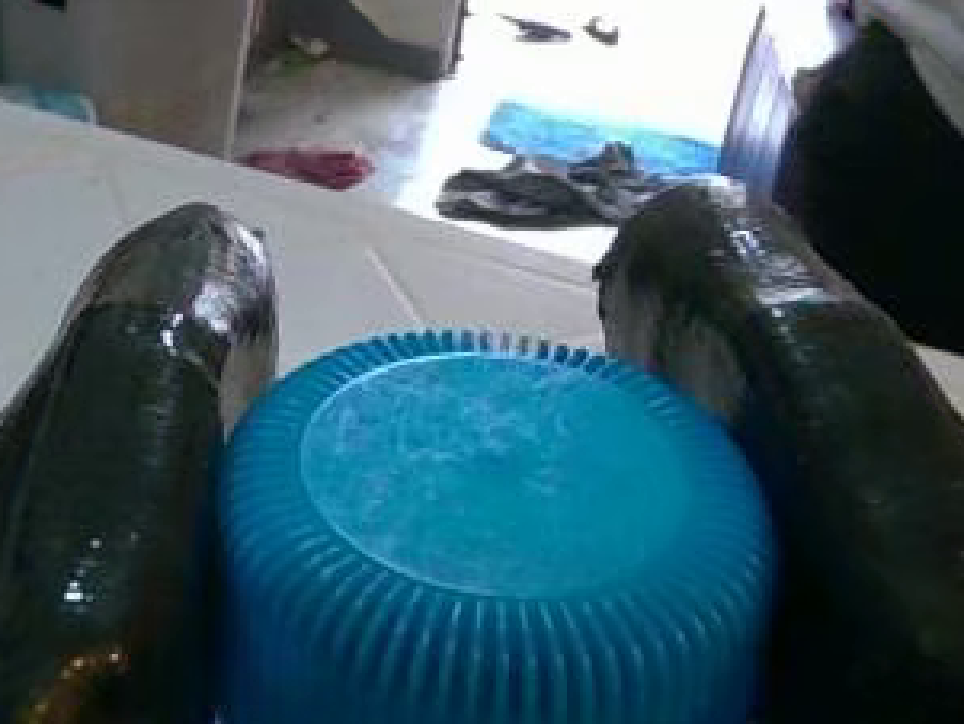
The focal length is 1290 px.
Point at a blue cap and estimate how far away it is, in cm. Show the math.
Position in the image: (488, 607)
Edge pixels: (228, 621), (763, 621)
Size in pixels = 763 - 228 = 535 px
True size ~ 2.6 cm
Distance = focal length * true size / size in pixels = 1290 * 2.6 / 535 = 6.3 cm
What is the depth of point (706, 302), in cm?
8.0
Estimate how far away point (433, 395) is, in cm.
7.5
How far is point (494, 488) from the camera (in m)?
0.067
